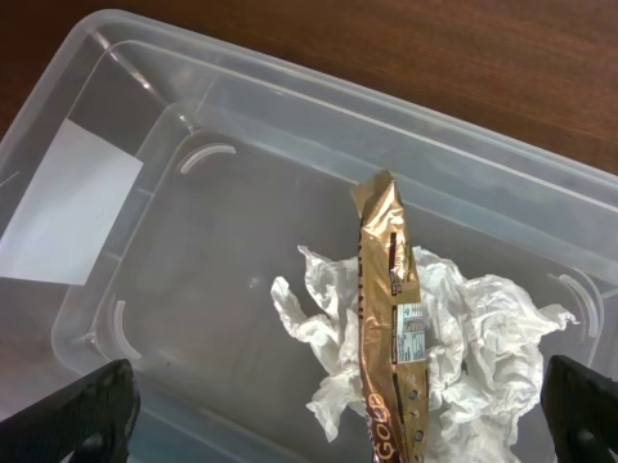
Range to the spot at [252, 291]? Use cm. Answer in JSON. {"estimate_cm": 27}
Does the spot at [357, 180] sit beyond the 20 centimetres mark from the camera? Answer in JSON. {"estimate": true}
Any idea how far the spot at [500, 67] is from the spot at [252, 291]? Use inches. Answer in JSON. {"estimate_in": 9}
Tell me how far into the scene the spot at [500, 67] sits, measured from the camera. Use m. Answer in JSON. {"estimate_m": 0.27}
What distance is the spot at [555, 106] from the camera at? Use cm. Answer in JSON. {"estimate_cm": 26}
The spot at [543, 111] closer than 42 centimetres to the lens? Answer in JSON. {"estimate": true}
